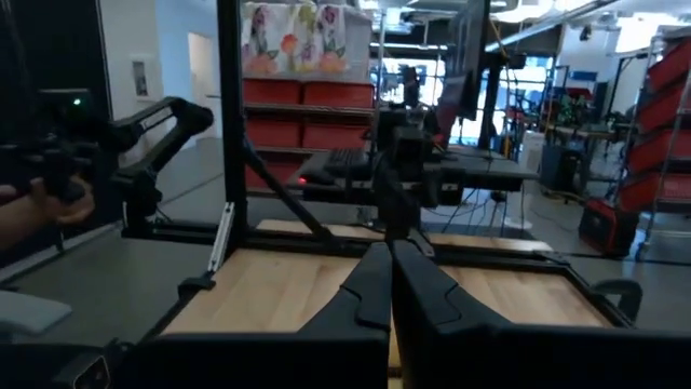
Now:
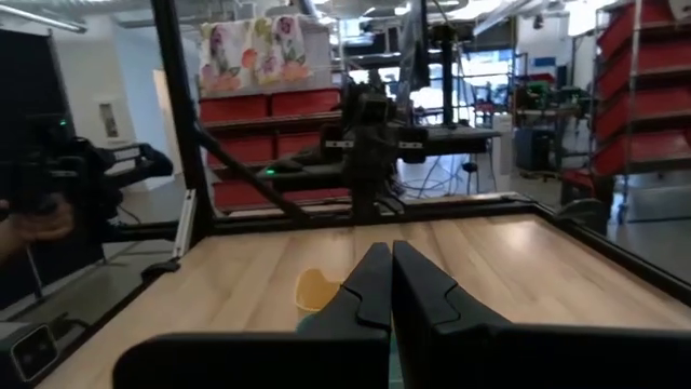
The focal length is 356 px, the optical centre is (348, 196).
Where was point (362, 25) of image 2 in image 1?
[403, 15]
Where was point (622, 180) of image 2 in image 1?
[647, 216]
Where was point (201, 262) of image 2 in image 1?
[235, 281]
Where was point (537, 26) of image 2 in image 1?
[583, 37]
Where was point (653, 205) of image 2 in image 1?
[674, 248]
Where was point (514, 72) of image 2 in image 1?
[551, 83]
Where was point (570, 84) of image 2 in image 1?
[608, 105]
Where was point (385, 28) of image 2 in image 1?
[426, 20]
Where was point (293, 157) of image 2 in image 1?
[325, 165]
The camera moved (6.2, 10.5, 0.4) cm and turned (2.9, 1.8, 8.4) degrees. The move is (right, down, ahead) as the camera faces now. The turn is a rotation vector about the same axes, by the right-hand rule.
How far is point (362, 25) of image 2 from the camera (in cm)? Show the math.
Same point in image 1: (403, 15)
Lens distortion: small
Corrected for the turn = (403, 15) rotated by (-2.9, -1.8, -8.4) degrees = (366, 33)
Disparity in y = 33 - 25 = 8 px, too small to triangulate
Depth ≈ 465.5 cm
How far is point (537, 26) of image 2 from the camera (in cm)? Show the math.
Same point in image 1: (583, 37)
Lens distortion: small
Corrected for the turn = (583, 37) rotated by (-2.9, -1.8, -8.4) degrees = (539, 31)
Disparity in y = 31 - 26 = 5 px, too small to triangulate
Depth ≈ 460.7 cm
